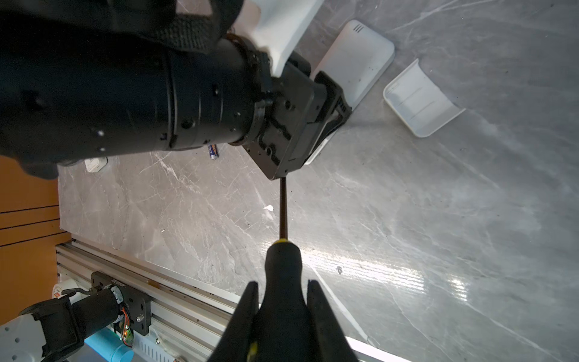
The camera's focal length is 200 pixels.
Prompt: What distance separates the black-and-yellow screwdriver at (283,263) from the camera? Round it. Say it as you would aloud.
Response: Nine centimetres

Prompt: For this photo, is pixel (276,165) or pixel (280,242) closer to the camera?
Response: Pixel (280,242)

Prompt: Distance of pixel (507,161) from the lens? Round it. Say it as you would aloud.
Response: Sixteen centimetres

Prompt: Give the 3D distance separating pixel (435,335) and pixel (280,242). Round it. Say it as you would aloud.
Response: Twenty centimetres

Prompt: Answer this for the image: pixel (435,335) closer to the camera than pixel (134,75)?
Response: No

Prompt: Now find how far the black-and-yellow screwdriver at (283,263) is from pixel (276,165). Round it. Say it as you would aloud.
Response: Six centimetres

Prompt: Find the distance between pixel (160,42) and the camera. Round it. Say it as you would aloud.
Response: Eight centimetres

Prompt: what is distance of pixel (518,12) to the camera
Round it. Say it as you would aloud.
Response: Fifteen centimetres

